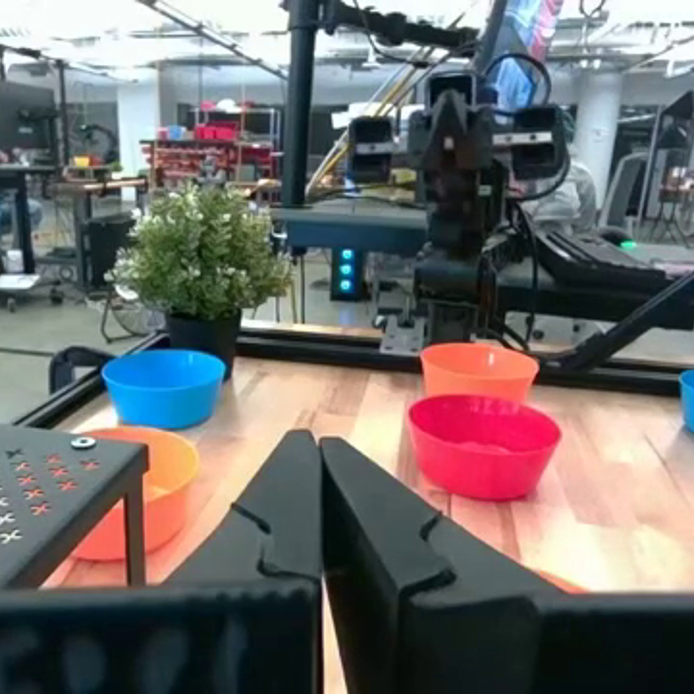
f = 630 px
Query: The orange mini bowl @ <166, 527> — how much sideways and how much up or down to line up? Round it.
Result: You'd go 8 centimeters left and 20 centimeters down.
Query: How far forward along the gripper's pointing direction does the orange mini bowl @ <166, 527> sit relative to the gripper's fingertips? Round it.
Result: Approx. 26 centimeters.
